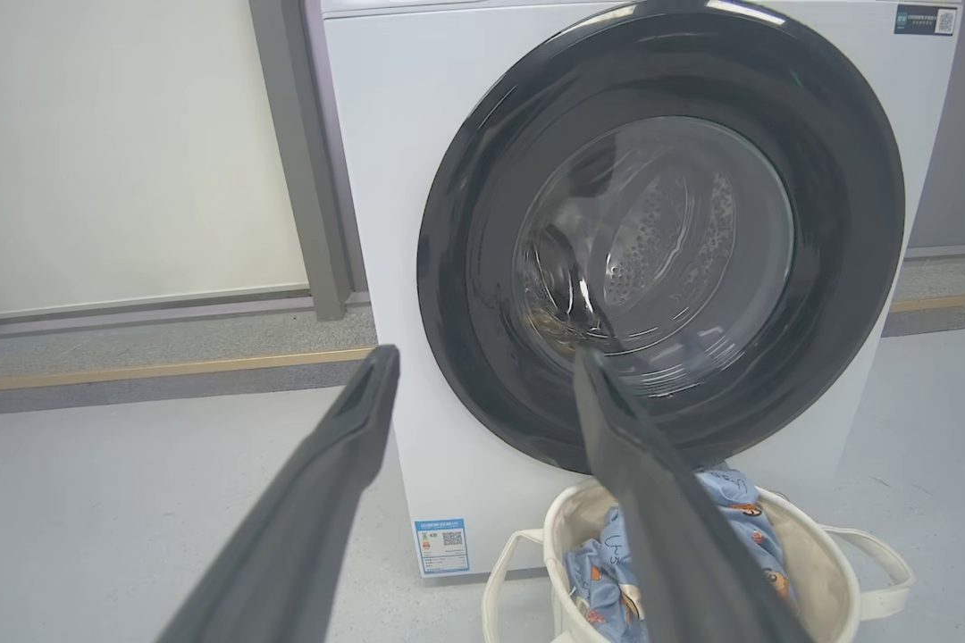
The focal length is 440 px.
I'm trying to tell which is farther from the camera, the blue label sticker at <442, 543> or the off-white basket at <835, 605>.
the blue label sticker
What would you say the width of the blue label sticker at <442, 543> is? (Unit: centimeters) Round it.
6 cm
